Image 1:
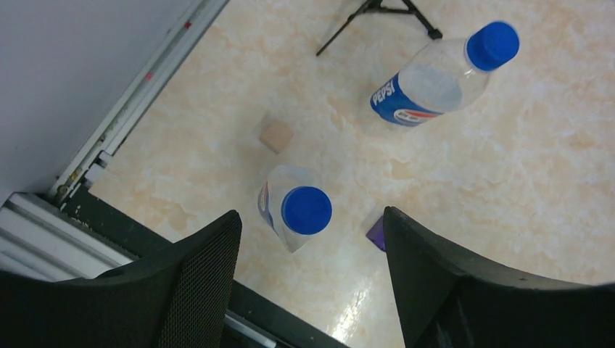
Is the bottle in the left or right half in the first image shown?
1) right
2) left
1
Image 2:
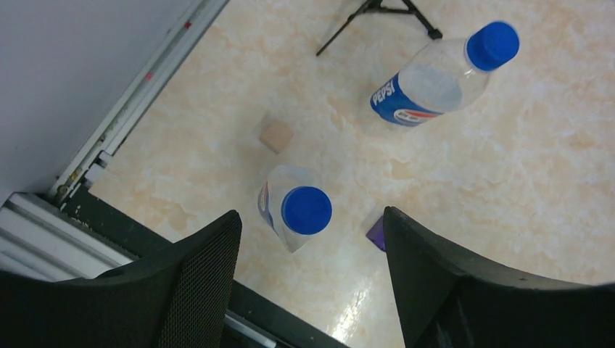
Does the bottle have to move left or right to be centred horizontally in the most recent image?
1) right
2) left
2
